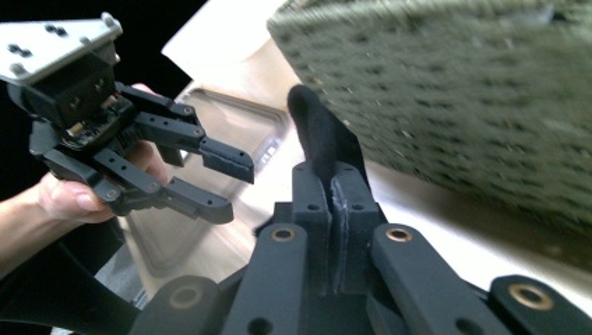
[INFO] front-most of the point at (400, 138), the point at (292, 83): The point at (400, 138).
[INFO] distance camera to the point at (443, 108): 126 millimetres.
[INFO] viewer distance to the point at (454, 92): 116 millimetres.
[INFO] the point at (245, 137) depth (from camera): 339 millimetres.
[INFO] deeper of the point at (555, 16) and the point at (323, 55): The point at (323, 55).
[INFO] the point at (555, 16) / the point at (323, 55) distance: 95 millimetres.
